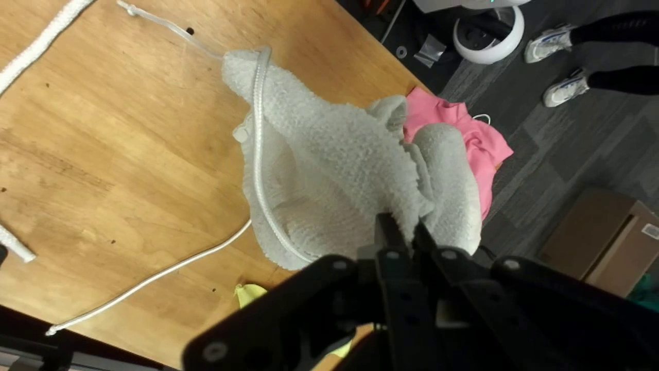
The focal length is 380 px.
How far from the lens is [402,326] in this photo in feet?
0.28

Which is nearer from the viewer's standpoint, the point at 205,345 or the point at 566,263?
the point at 205,345

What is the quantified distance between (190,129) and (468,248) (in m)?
0.43

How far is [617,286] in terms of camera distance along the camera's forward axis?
184.1 cm

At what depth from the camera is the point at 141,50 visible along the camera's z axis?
47.0 centimetres

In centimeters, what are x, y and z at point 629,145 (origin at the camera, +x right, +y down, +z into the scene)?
(149.6, -21.1, 189.3)

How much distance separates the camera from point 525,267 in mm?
118

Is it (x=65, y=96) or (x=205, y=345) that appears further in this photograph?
(x=65, y=96)

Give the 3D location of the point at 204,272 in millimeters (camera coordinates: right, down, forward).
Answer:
(-193, 130, 575)

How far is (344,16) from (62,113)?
0.38 metres

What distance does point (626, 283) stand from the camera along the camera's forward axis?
185.0 cm

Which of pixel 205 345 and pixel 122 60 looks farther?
pixel 122 60

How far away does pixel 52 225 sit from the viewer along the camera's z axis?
49.9 cm

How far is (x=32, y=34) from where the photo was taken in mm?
436

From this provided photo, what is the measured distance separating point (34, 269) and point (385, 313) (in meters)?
0.59

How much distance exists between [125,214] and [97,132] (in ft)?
0.38

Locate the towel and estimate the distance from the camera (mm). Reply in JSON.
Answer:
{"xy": [334, 149], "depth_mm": 179}

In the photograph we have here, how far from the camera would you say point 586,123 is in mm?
1780
